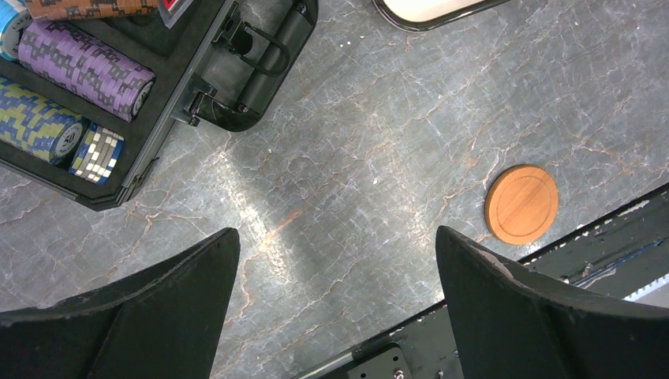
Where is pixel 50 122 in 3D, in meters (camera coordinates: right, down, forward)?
(-0.189, -0.044, 0.220)

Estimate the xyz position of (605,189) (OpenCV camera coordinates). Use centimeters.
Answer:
(31.7, -0.2, 40.2)

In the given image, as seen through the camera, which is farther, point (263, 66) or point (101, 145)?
point (263, 66)

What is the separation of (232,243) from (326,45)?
0.229 m

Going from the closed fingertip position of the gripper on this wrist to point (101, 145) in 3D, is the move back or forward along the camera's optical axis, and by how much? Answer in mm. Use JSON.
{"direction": "forward", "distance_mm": 82}

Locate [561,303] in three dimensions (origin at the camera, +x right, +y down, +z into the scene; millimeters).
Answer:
(44, 22, 67)

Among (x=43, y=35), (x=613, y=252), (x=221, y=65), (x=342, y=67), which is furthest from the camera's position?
(x=613, y=252)

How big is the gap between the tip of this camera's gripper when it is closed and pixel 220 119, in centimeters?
17.1

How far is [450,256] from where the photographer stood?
5.02 inches

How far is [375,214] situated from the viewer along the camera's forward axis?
0.349 metres

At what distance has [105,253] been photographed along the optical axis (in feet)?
0.996

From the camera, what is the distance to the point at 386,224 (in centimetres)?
35.4

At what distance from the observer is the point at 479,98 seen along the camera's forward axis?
0.347m

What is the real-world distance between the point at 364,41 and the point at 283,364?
0.336m

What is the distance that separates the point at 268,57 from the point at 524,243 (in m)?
0.336

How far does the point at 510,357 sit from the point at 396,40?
0.298m

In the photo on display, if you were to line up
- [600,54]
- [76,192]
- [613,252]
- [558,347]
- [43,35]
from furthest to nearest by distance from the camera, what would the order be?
[613,252]
[600,54]
[76,192]
[43,35]
[558,347]

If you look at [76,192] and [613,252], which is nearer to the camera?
[76,192]

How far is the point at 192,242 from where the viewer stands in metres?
0.317

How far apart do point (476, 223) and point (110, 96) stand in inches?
13.87

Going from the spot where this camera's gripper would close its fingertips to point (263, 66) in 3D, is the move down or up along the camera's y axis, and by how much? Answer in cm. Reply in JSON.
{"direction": "up", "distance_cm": 12.1}

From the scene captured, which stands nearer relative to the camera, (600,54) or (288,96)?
(288,96)

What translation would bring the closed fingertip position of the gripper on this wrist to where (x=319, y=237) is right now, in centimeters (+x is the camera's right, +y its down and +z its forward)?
(-1.8, 2.8, 19.3)

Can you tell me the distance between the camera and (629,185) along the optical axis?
0.409 m

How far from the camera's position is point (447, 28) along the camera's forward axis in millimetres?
327

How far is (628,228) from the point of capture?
421 millimetres

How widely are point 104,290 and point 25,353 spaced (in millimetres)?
34
